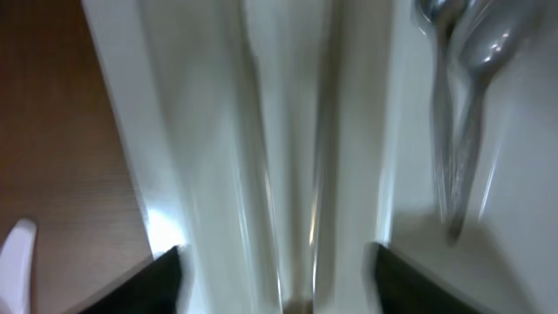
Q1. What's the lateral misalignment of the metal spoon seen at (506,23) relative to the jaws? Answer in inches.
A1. 3.8 inches right

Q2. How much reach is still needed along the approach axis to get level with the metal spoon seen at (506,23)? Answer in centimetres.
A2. 6.1 centimetres

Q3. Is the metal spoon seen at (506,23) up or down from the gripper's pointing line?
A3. up

